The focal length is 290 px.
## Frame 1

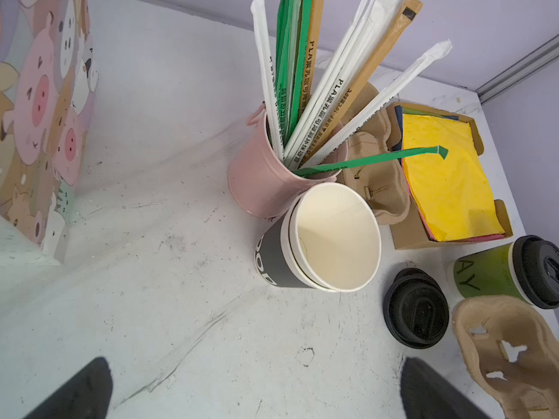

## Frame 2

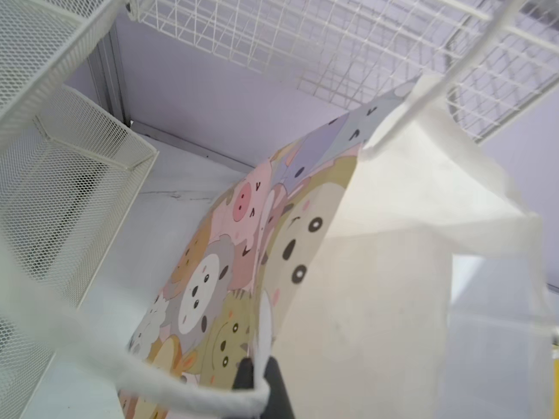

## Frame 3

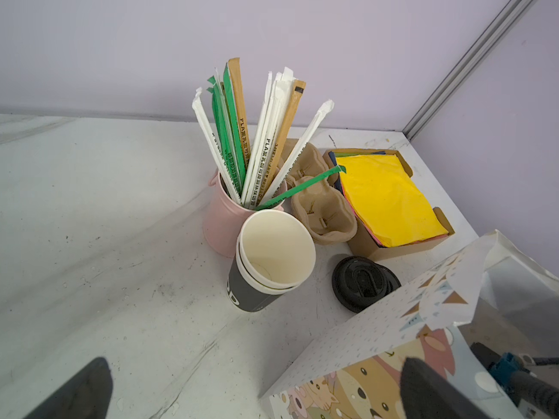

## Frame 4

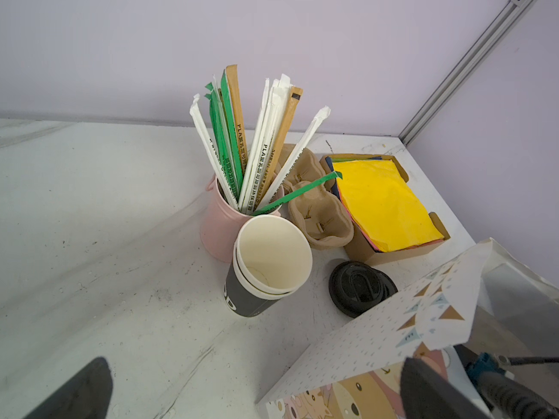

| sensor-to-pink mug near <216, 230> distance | 15.1 inches. |
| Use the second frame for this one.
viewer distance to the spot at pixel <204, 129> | 20.3 inches. |
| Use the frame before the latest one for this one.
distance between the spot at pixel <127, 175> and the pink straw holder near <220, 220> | 7.2 inches. |
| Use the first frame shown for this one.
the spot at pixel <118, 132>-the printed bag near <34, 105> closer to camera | The printed bag near <34, 105>. |
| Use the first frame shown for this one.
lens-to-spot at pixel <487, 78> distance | 28.2 inches. |
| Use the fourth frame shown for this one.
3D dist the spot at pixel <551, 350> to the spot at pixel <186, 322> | 13.7 inches. |
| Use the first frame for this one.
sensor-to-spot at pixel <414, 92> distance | 23.5 inches. |
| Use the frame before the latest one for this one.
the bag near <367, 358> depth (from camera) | 7.1 inches. |
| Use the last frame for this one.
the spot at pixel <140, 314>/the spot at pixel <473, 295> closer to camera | The spot at pixel <473, 295>. |
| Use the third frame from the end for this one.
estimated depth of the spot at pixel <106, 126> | 11.1 inches. |
